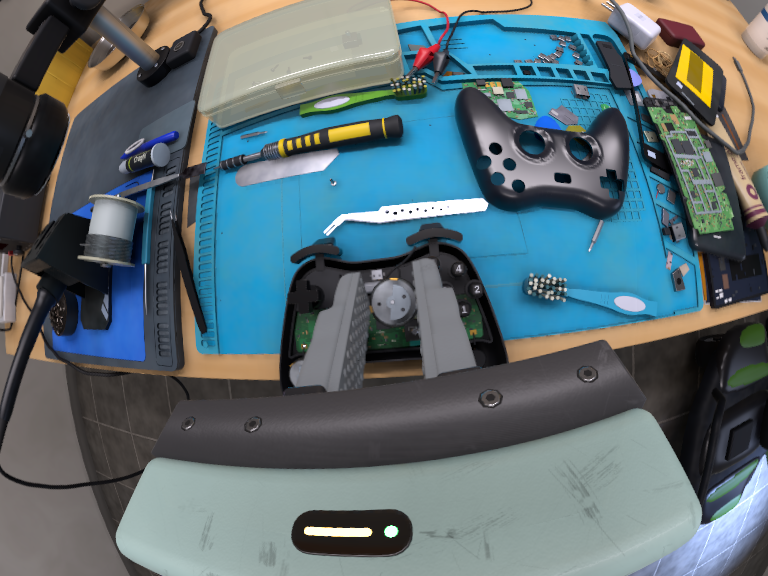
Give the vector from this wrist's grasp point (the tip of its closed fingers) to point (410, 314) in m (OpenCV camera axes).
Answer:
(0.009, 0.014, -0.001)

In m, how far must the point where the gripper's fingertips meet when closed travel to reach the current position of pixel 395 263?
0.059

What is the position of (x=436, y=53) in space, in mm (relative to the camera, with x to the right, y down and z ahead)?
(44, -196, 217)

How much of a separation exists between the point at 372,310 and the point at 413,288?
0.022m

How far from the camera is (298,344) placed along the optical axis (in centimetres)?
21.3

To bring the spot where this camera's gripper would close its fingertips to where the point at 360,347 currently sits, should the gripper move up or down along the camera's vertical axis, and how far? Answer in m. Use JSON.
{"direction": "down", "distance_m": 0.024}

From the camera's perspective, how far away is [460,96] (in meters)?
0.212

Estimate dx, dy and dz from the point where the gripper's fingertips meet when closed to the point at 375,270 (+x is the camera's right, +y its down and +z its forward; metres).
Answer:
(-0.008, -0.009, 0.047)

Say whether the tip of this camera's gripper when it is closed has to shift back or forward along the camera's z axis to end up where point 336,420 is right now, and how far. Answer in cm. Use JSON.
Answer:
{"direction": "back", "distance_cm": 9.2}

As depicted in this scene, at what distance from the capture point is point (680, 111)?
17.8 cm

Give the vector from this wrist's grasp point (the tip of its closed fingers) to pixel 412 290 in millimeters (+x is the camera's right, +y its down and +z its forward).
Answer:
(10, 3, -1)

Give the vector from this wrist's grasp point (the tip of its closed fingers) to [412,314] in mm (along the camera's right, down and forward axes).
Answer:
(10, 14, -1)

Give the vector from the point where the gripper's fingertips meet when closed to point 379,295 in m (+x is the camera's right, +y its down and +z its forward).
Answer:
(-0.005, 0.005, 0.001)

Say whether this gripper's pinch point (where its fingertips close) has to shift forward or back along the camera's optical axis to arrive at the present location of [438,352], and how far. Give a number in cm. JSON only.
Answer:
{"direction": "back", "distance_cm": 6.4}

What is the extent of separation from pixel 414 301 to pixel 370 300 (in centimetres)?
2.1

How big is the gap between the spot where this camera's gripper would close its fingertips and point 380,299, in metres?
0.009

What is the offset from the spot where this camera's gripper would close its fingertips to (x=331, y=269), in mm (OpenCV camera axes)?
(-37, -10, 54)

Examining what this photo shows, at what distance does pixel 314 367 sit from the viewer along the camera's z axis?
3.76 inches

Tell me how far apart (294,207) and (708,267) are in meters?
0.365

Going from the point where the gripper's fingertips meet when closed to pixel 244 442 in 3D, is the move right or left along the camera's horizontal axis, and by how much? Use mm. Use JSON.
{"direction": "left", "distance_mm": 33}
